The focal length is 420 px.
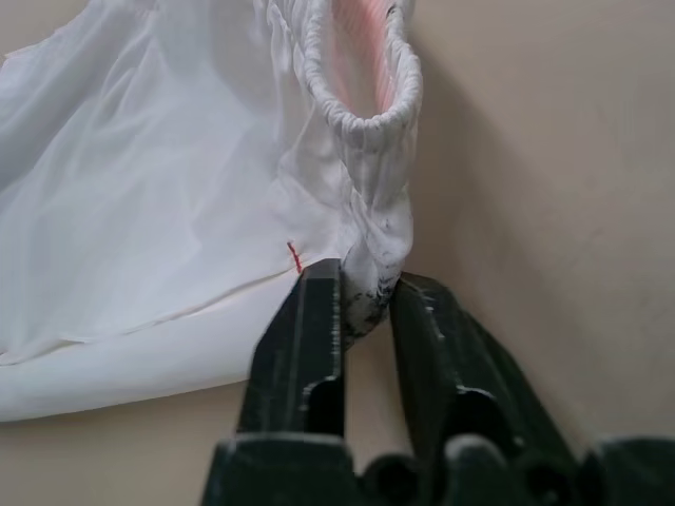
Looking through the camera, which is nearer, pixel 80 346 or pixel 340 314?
pixel 340 314

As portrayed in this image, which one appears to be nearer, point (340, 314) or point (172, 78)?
point (340, 314)

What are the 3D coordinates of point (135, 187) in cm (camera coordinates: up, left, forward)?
(2.9, 8.8, 18.5)

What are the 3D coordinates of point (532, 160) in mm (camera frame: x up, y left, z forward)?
(29, -63, 130)

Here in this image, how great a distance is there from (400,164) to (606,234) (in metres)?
0.083

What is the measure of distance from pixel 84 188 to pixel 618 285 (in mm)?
216

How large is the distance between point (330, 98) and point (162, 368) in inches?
3.97

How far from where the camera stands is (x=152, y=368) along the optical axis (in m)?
0.129

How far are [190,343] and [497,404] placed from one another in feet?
0.309

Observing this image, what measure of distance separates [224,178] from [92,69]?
0.133 m

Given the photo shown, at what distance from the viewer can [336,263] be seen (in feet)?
0.292

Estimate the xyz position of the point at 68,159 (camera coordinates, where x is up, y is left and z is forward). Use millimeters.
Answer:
(47, 134, 209)

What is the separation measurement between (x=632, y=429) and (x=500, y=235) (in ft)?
0.189

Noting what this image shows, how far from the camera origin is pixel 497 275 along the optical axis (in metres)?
0.120

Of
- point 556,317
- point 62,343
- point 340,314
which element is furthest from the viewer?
point 62,343

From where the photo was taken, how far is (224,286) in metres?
0.134

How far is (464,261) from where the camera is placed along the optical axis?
4.83 inches

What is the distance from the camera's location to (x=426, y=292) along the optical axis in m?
0.075

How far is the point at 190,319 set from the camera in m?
0.132

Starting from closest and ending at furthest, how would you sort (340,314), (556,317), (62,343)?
1. (340,314)
2. (556,317)
3. (62,343)

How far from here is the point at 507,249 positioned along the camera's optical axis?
12.2 cm

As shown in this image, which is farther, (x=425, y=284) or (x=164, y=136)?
(x=164, y=136)

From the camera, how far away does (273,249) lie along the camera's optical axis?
13.0 cm
